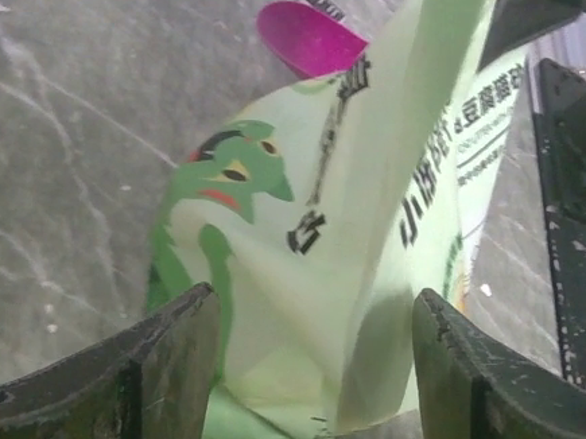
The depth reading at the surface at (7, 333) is 30cm.
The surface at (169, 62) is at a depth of 41cm.
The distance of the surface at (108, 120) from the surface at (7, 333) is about 14cm.
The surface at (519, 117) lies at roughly 57cm from the camera.
